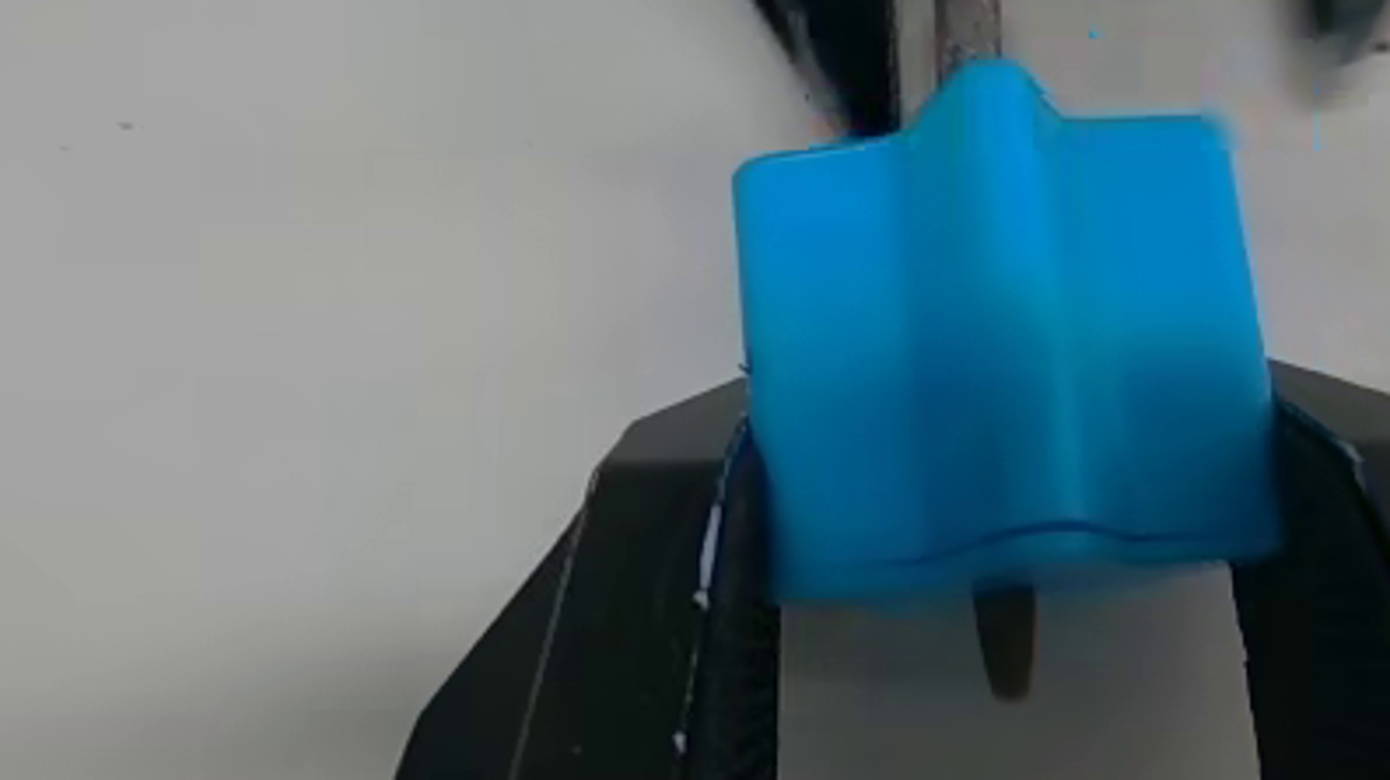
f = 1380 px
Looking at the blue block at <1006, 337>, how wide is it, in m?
Around 0.031 m
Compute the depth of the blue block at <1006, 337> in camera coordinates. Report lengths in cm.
Around 7.7 cm
